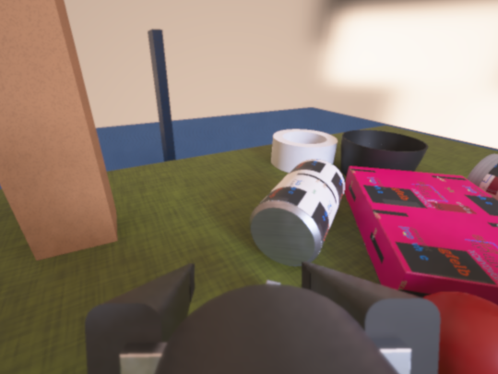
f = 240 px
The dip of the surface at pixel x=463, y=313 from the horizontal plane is 24 degrees.
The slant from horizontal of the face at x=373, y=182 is 0 degrees.
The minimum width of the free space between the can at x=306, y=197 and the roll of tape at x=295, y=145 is 0.088 metres.
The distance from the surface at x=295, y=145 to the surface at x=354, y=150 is 0.086 metres.
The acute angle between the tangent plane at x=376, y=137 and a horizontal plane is 84 degrees.
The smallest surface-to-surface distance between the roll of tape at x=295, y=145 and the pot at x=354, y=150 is 0.006 metres.
